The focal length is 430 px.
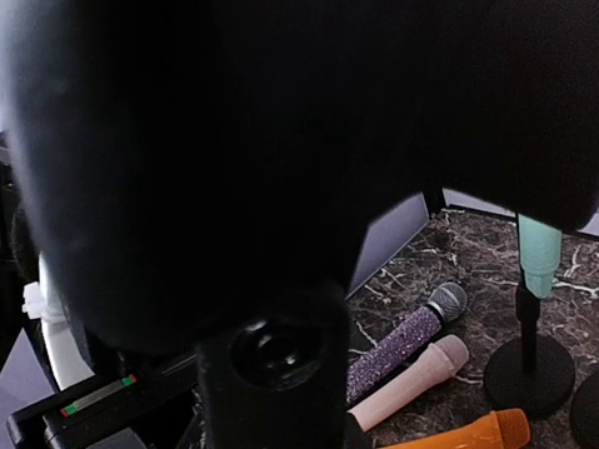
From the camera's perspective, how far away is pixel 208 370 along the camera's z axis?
0.207 ft

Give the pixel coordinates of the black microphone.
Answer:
[296, 101]

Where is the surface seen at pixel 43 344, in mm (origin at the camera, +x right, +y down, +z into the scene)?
(-113, 54, 162)

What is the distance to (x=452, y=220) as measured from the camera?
2.408 feet

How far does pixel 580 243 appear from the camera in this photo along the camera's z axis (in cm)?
54.7

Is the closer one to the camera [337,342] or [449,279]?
[337,342]

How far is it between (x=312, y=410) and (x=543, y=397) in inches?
17.02

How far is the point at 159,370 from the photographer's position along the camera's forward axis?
140mm

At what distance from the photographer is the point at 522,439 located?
34.4cm

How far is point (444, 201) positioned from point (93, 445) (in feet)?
2.56

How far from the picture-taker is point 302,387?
2.59 inches

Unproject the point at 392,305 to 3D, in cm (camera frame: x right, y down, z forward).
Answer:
(13.9, 12.1, 62.4)

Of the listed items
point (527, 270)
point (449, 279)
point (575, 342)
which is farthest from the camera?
point (449, 279)

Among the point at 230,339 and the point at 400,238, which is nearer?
the point at 230,339

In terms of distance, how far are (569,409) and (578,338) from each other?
0.335 feet

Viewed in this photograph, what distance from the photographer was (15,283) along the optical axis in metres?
0.19

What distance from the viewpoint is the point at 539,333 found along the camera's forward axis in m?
0.47

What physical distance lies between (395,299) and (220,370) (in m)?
0.59
